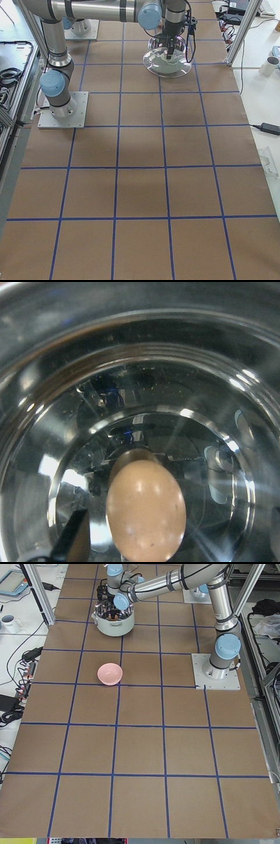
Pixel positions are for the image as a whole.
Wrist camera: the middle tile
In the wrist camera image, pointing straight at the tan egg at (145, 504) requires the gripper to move up.
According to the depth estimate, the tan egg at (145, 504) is 14.9 centimetres from the camera.
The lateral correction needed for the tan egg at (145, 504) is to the left.
